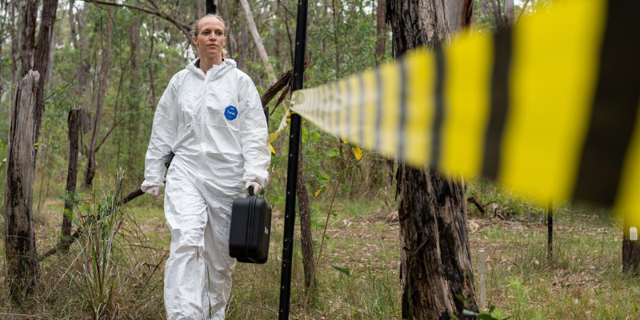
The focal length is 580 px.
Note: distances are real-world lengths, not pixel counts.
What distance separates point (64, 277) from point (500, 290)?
283 cm

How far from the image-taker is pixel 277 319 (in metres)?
3.28

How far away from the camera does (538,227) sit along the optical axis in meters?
7.80

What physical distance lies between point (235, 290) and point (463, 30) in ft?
7.09

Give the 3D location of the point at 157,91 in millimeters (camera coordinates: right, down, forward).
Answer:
(-4382, -1841, 15727)

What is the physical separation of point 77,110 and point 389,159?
2.40m

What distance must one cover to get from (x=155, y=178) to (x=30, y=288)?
1.00m

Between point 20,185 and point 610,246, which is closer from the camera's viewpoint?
point 20,185

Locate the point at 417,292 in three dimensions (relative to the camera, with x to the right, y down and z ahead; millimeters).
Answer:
(391, 532, 2350)

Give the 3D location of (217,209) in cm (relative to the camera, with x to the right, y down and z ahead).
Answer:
(-60, 29, 341)

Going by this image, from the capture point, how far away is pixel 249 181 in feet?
10.8

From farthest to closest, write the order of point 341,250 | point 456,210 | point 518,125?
point 341,250 > point 456,210 > point 518,125

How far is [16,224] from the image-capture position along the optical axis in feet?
11.7

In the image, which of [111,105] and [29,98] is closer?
[29,98]

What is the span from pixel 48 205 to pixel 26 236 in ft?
19.7

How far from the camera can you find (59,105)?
868 centimetres

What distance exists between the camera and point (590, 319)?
321 cm

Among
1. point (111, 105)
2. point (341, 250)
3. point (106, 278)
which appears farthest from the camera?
point (111, 105)

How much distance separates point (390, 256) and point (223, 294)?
254 cm

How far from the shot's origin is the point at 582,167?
2.26 feet

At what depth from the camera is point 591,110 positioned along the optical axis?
2.23 ft

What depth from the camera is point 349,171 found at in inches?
142

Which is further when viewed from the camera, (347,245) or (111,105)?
(111,105)
